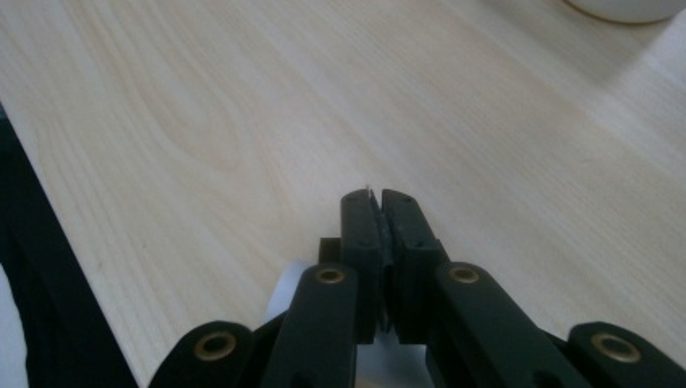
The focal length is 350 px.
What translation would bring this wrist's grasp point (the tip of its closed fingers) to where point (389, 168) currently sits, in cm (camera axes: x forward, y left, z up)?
(2.4, -0.9, 1.6)

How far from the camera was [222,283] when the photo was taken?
4.70 inches

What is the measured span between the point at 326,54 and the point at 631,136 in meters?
0.132

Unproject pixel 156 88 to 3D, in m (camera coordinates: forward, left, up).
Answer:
(0.151, 0.081, 0.046)

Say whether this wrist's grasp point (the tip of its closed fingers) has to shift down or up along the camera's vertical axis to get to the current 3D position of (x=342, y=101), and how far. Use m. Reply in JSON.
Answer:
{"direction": "up", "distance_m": 0.046}

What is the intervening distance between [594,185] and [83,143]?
202 mm

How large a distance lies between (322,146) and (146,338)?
0.090 meters

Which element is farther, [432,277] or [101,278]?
[101,278]

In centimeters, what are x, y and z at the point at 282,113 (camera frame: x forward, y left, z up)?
(14.6, 2.5, 3.3)

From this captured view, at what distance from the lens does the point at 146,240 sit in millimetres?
125

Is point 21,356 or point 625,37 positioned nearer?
point 21,356

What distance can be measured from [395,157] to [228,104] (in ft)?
0.241

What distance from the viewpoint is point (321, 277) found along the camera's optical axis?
7.0cm

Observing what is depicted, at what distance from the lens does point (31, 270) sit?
12.3 cm

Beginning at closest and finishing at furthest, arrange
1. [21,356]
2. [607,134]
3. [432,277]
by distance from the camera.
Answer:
[432,277] → [21,356] → [607,134]

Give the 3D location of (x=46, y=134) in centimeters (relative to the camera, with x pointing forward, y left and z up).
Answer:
(14.2, 12.1, 2.4)

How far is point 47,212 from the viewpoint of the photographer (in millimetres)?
129

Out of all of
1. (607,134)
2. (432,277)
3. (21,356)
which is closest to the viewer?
(432,277)

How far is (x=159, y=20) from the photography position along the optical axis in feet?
0.550

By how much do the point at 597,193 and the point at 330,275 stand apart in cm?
11.8

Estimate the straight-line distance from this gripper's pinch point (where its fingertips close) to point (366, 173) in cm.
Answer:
2.7

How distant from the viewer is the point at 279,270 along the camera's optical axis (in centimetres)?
12.1

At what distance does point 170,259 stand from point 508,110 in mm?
144

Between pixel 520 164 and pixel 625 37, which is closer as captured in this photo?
pixel 520 164

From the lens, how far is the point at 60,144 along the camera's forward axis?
14.0 centimetres

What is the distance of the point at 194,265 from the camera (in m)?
0.122

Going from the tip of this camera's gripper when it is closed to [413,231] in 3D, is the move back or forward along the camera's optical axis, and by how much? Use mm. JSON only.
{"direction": "back", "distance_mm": 32}
